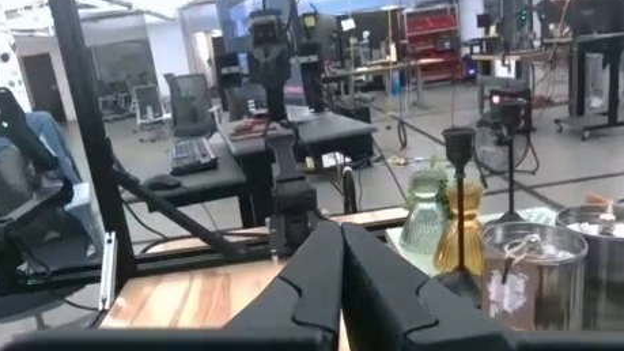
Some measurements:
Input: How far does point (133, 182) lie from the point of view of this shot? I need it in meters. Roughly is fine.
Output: 0.83 m
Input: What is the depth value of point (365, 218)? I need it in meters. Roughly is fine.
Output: 1.03 m
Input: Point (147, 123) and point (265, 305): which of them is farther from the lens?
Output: Point (147, 123)
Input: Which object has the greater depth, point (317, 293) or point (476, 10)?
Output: Point (476, 10)
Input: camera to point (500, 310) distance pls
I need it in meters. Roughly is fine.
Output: 0.33 m
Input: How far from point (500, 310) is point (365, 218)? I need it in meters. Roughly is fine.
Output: 0.69 m
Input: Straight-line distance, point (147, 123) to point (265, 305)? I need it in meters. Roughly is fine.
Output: 4.36 m
